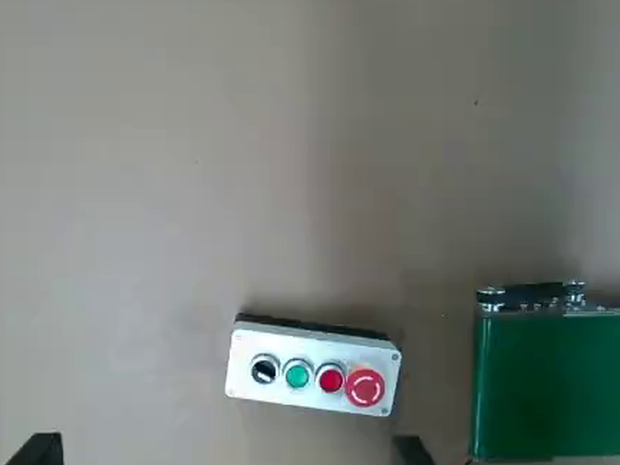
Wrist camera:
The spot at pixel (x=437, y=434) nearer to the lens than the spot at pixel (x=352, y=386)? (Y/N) N.
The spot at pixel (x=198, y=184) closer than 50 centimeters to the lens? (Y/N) N.
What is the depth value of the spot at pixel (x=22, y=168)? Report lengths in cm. 56.9
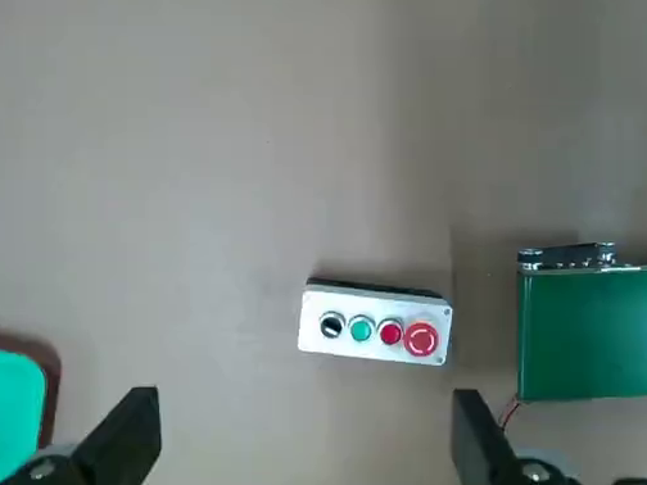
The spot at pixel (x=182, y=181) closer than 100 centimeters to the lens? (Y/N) Y.
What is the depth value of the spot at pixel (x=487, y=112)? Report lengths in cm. 58.9
